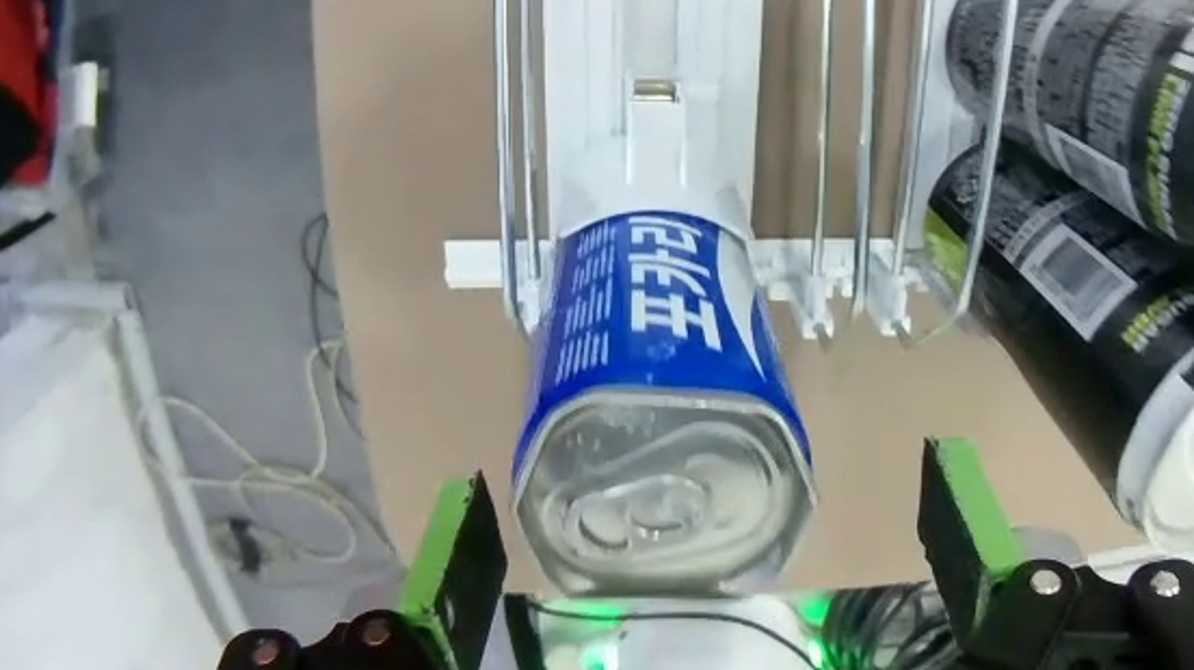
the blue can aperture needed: 1.7 in
